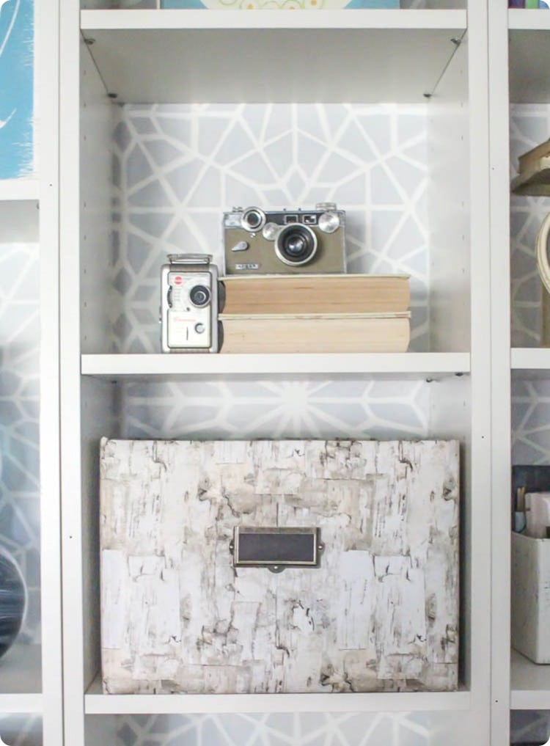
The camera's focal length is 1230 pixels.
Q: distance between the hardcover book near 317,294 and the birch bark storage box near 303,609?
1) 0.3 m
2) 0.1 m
1
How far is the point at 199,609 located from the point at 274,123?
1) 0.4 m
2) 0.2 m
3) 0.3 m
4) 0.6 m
4
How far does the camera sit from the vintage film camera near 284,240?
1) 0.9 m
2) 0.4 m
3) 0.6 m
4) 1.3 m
4
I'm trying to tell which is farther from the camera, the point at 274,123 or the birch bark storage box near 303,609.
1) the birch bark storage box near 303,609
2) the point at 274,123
2
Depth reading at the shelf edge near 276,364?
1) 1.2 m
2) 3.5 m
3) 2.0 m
1
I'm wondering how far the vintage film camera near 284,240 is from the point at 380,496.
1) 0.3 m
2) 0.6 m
1
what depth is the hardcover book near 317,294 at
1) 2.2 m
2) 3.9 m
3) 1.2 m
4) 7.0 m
3
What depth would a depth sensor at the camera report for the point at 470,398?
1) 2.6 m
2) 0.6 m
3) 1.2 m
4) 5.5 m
3
